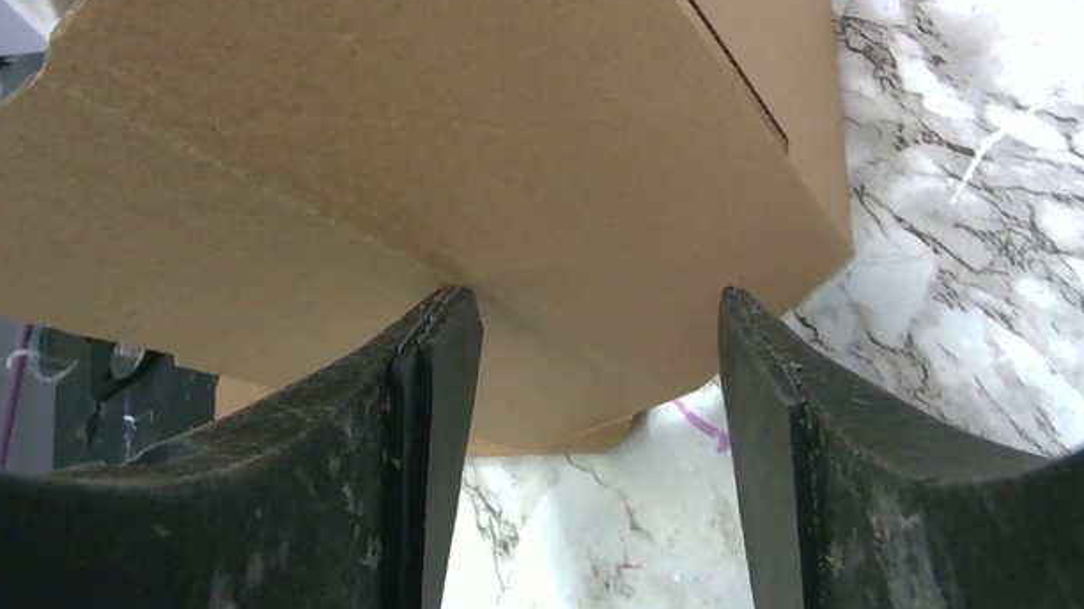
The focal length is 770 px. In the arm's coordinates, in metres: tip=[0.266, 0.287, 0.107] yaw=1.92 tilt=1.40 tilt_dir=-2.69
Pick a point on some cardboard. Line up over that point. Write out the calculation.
Cardboard: pixel (443, 59)
Where the gripper would land: (769, 408)
Offset right in the image ≈ 0.008 m (measured parallel to the ground, though from here the point appears left of the landing spot)
Offset up in the image ≈ 0.017 m
Image right, in the arm's axes = (cos(yaw), sin(yaw)) = (cos(1.92), sin(1.92)) = (-0.342, 0.940)
Image up, in the arm's axes = (-sin(yaw), cos(yaw)) = (-0.940, -0.342)
Move = offset right × image right + offset up × image up = 0.008 × (-0.342, 0.940) + 0.017 × (-0.940, -0.342) = (-0.019, 0.002) m
Target = tip + move = (0.266, 0.287) + (-0.019, 0.002) = (0.247, 0.289) m
Length of the move = √((-0.019)² + 0.002²) = 0.019 m
Already lined up (within 0.02 m)? 0.019 < 0.02, so yes
